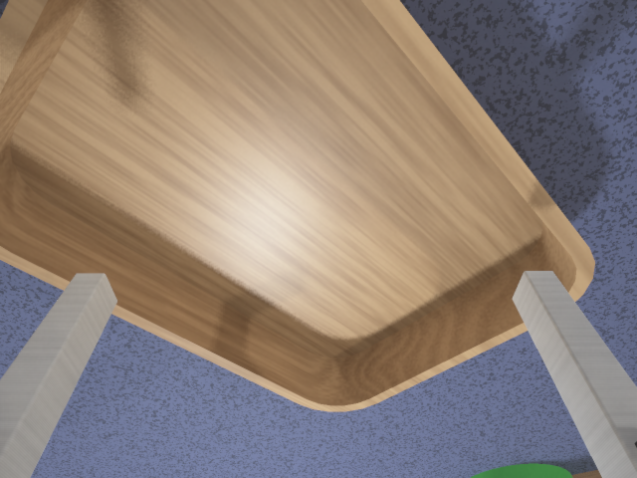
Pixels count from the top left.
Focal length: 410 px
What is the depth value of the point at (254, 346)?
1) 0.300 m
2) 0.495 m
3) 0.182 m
3

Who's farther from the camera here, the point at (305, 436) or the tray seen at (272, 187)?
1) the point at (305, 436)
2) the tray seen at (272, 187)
1

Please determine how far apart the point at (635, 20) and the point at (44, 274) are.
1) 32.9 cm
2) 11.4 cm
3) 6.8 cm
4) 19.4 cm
4

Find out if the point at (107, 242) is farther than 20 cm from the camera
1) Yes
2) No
2

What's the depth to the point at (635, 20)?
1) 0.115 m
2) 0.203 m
1

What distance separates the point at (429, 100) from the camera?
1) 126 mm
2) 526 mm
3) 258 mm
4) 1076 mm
1

